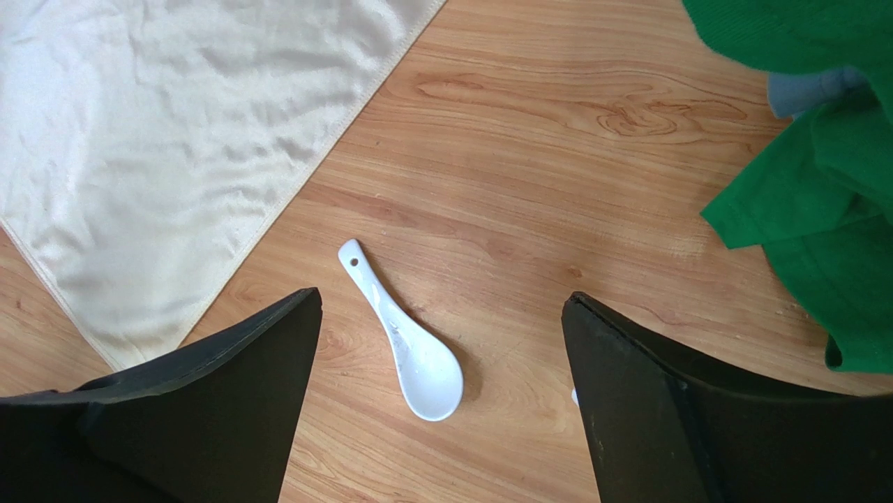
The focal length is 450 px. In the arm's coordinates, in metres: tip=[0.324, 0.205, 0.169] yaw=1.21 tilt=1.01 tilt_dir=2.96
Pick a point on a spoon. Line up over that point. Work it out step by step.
Spoon: at (429, 371)
Where the gripper would land: (506, 299)
Gap right in the picture ≈ -0.049 m
Gap up in the picture ≈ -0.046 m
Picture right, in the arm's axes = (cos(yaw), sin(yaw)) = (cos(1.21), sin(1.21)) = (0.353, 0.936)
Picture up, in the arm's axes = (-sin(yaw), cos(yaw)) = (-0.936, 0.353)
Move = gap right · picture right + gap up · picture up = -0.049 · (0.353, 0.936) + (-0.046) · (-0.936, 0.353) = (0.026, -0.062) m
New position = tip + move = (0.324, 0.205) + (0.026, -0.062) = (0.350, 0.143) m
Length of the move = √(0.026² + (-0.062)²) = 0.067 m
Lined up to begin with (within 0.02 m)? 0.067 ≥ 0.02, so no
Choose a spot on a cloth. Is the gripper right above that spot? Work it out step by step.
Cloth: at (181, 103)
Where the gripper would land: (506, 299)
Gap right in the picture ≈ -0.270 m
Gap up in the picture ≈ 0.165 m
Picture right, in the arm's axes = (cos(yaw), sin(yaw)) = (cos(1.21), sin(1.21)) = (0.353, 0.936)
Picture up, in the arm's axes = (-sin(yaw), cos(yaw)) = (-0.936, 0.353)
Move = gap right · picture right + gap up · picture up = -0.270 · (0.353, 0.936) + 0.165 · (-0.936, 0.353) = (-0.250, -0.194) m
New position = tip + move = (0.324, 0.205) + (-0.250, -0.194) = (0.074, 0.011) m
Length of the move = √((-0.250)² + (-0.194)²) = 0.316 m
Lined up (within 0.02 m)? 0.316 ≥ 0.02, so no
